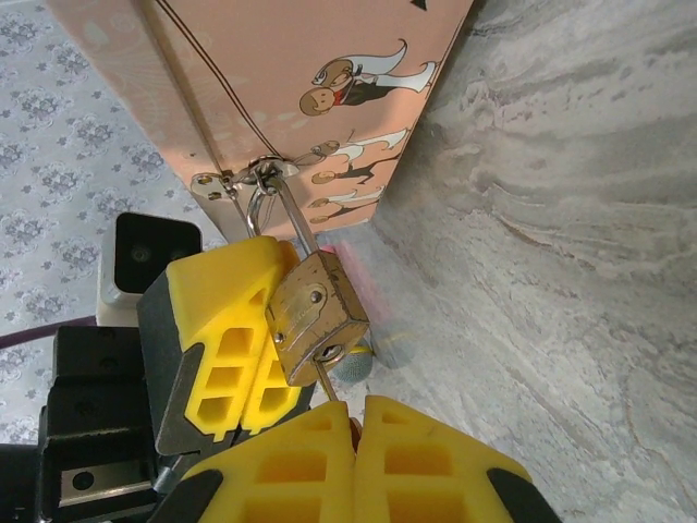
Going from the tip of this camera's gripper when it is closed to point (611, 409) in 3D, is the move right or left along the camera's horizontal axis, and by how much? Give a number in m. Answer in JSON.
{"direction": "right", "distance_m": 0.065}

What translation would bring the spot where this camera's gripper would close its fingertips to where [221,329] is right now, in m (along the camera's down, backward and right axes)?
(-0.015, -0.032, -0.039)

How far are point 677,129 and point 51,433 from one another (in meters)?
0.181

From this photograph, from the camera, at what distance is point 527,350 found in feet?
0.456

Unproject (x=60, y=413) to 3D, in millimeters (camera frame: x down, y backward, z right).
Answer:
(51, -141, -97)

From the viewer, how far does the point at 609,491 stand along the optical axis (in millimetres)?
116

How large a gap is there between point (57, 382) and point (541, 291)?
0.162m

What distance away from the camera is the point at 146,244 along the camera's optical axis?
0.199 metres

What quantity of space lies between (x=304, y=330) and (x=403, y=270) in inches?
6.02

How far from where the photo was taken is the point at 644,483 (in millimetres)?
102

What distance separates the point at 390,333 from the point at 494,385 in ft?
0.598

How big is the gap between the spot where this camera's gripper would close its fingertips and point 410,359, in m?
0.225

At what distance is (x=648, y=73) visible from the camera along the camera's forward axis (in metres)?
0.072

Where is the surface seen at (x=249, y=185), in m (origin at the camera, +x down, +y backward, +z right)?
(-0.027, -0.150, -0.035)

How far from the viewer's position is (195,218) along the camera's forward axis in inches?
25.59

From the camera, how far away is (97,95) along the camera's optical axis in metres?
0.641

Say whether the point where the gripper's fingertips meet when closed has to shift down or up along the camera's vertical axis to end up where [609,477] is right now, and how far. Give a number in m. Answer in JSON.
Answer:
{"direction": "down", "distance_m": 0.023}

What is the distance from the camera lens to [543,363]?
0.131m

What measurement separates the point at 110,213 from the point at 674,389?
27.60 inches

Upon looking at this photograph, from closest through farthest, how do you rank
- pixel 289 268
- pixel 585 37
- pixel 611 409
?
pixel 585 37
pixel 611 409
pixel 289 268

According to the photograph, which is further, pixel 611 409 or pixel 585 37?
pixel 611 409

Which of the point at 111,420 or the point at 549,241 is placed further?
the point at 111,420

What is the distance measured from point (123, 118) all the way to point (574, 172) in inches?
27.77

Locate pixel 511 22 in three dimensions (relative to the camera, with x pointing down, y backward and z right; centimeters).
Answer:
(-5.8, -10.1, 3.9)

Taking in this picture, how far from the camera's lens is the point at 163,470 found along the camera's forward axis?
0.135m

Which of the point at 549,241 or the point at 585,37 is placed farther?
the point at 549,241

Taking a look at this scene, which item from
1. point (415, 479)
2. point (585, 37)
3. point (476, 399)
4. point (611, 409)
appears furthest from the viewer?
point (476, 399)
